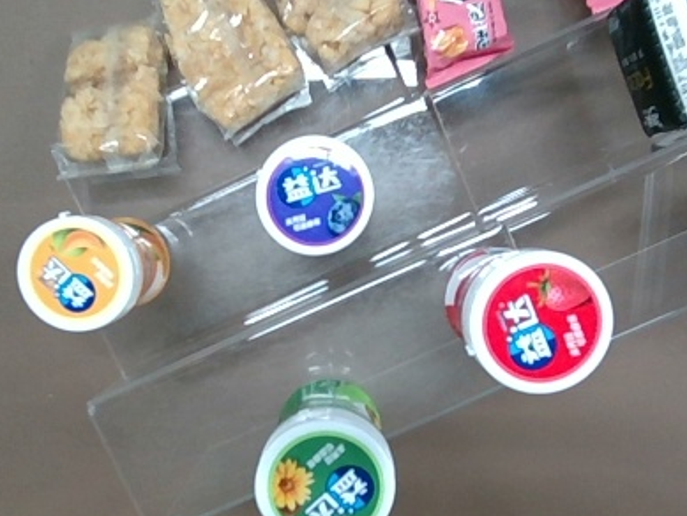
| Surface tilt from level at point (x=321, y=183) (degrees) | 2 |
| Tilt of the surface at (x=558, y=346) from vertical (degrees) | 88 |
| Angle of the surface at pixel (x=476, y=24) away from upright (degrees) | 85 |
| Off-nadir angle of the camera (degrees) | 2 |
